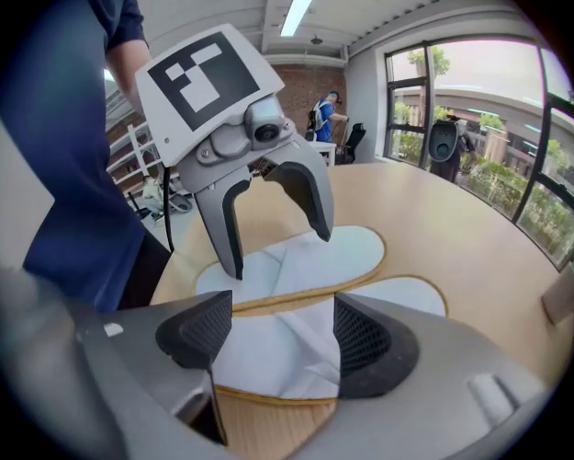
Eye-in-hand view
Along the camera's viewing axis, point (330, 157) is 53 inches out.
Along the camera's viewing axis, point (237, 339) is 4 inches out.
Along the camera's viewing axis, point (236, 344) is 4 inches out.
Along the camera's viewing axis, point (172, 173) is 97 inches out.
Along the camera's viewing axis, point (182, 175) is 4 inches out.
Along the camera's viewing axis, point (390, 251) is 7 inches out.
